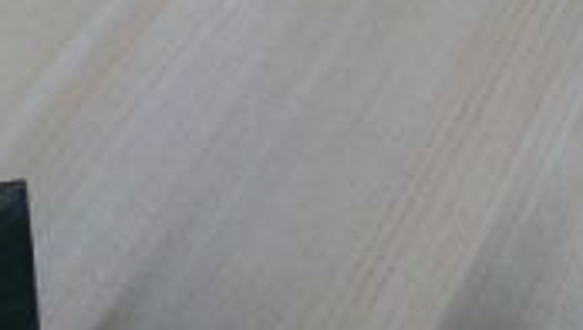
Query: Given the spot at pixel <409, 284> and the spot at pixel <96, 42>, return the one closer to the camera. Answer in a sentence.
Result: The spot at pixel <409, 284> is in front.
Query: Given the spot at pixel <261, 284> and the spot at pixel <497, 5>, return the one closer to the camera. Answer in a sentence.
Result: The spot at pixel <261, 284> is in front.
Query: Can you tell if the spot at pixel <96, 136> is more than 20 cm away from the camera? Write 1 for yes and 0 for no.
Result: 0
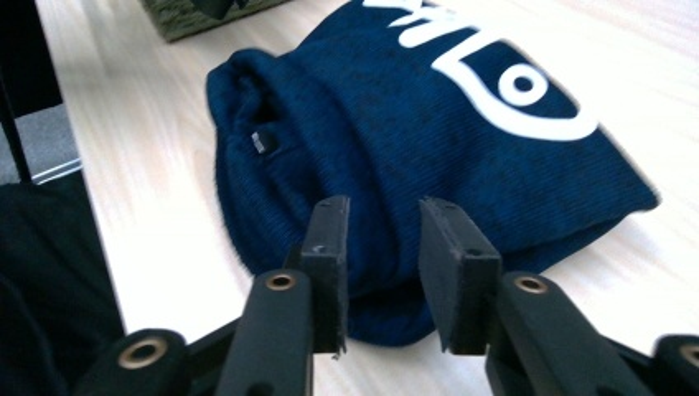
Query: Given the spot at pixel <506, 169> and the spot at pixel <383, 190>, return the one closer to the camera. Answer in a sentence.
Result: The spot at pixel <383, 190> is in front.
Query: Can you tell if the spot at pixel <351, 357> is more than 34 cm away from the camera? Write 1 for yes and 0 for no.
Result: 0
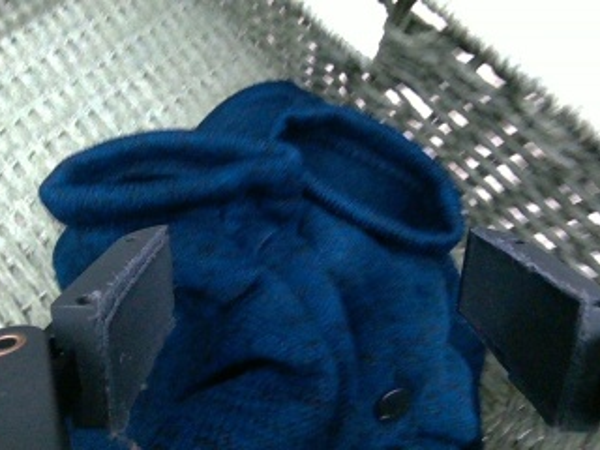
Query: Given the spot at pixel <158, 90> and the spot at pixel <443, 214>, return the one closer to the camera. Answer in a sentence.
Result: The spot at pixel <443, 214> is in front.
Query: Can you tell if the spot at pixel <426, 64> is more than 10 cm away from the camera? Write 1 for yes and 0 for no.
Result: 1
